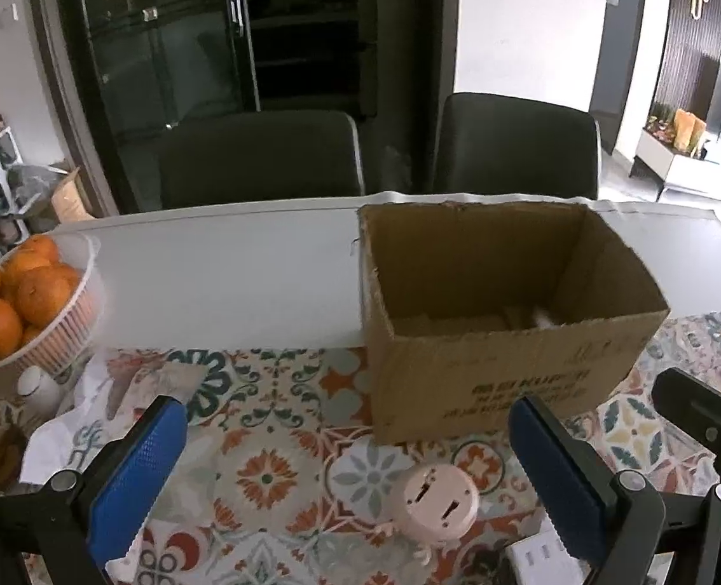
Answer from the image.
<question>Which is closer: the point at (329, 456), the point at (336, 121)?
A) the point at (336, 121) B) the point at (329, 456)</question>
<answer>B)</answer>
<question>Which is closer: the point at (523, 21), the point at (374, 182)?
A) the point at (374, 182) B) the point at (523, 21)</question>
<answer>B)</answer>
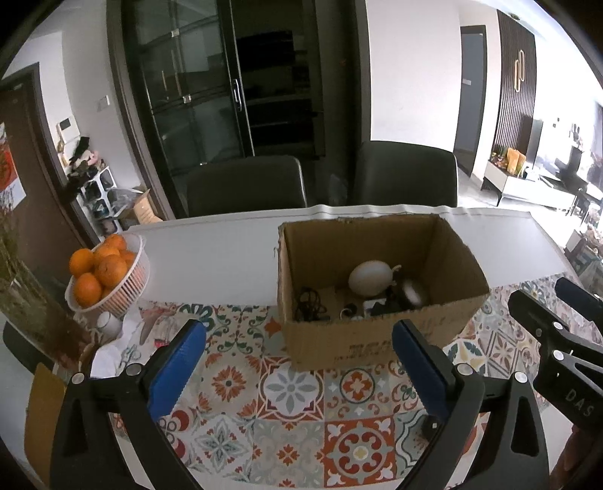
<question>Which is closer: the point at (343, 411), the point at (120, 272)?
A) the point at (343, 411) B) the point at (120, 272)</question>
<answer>A)</answer>
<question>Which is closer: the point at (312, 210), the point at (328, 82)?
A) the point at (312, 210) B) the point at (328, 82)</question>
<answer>A)</answer>
